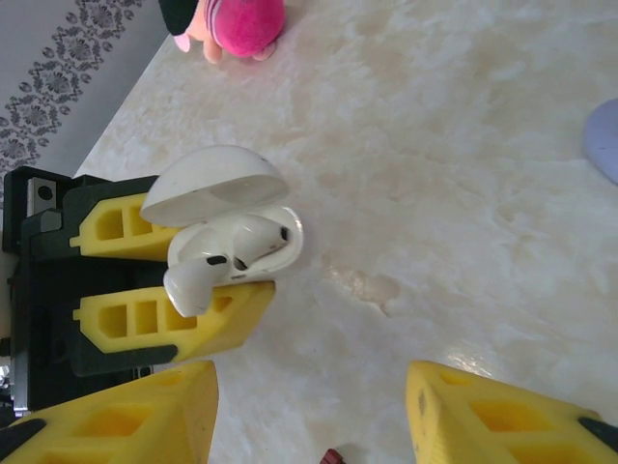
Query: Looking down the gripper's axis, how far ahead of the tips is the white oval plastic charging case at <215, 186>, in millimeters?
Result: Moving straight along its axis, the tool tip reaches the level of the white oval plastic charging case at <215, 186> after 27 mm.
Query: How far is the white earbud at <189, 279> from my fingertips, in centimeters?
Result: Distance from the claw tips to the white earbud at <189, 279> is estimated at 4.3 cm.
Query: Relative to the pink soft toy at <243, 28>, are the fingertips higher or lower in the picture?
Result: In the picture, the fingertips appear lower than the pink soft toy at <243, 28>.
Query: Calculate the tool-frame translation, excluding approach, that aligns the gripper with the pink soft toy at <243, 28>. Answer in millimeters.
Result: The alignment correction needed for the pink soft toy at <243, 28> in the gripper frame is 77 mm left and 93 mm up.
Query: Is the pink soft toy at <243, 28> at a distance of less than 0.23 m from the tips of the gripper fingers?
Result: No
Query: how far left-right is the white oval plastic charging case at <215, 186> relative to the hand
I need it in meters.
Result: The lateral offset of the white oval plastic charging case at <215, 186> from the gripper fingertips is 0.026 m left.
